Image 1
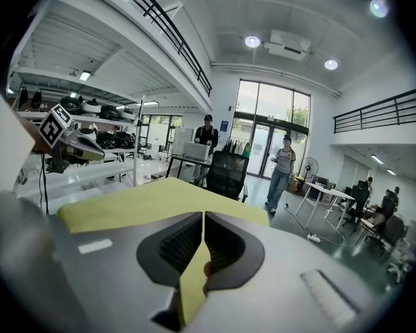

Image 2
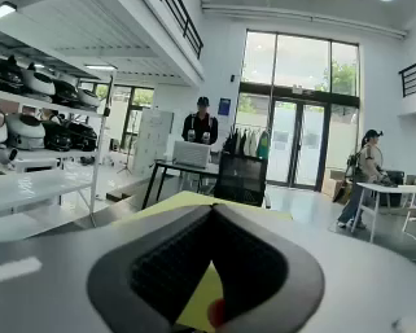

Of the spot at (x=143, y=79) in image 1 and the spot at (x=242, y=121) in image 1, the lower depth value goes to the spot at (x=143, y=79) in image 1.
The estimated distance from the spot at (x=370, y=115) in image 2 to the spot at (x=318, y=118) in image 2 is 1.4 meters.
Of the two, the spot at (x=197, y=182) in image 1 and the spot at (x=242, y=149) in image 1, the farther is the spot at (x=242, y=149) in image 1.
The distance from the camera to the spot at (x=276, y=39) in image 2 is 4.5 meters.
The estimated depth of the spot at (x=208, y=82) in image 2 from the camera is 4.8 meters.
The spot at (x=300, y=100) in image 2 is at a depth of 4.6 meters.
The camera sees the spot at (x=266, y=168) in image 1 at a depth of 4.1 meters.
